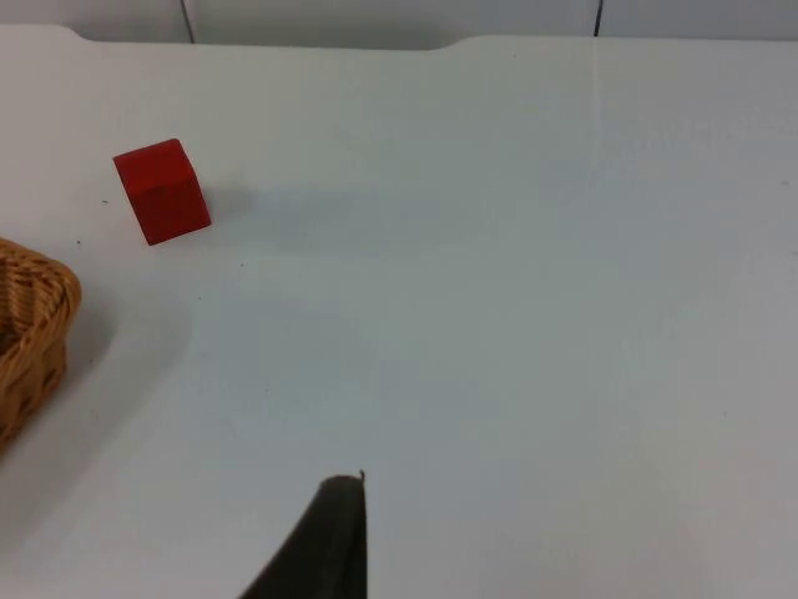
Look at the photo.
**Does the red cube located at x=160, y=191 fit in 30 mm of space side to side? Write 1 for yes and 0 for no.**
0

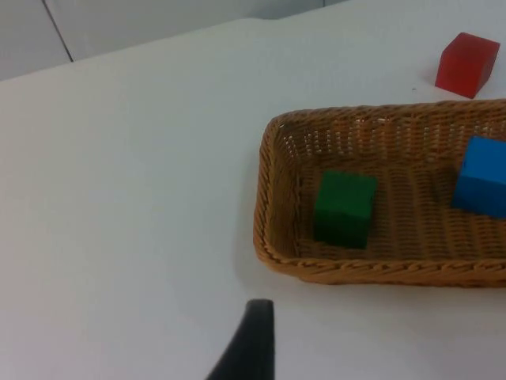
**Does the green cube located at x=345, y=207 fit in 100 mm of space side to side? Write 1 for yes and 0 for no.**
1

